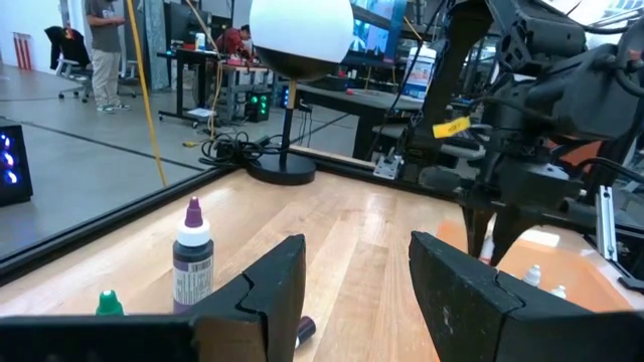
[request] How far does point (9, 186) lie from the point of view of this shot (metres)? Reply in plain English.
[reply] The depth at point (9, 186) is 2.009 metres.
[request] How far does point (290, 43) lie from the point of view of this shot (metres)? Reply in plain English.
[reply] The depth at point (290, 43) is 0.563 metres.
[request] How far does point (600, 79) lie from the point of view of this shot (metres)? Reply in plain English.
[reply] The depth at point (600, 79) is 0.268 metres.
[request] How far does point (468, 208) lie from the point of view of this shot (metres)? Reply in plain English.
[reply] The depth at point (468, 208) is 0.357 metres.
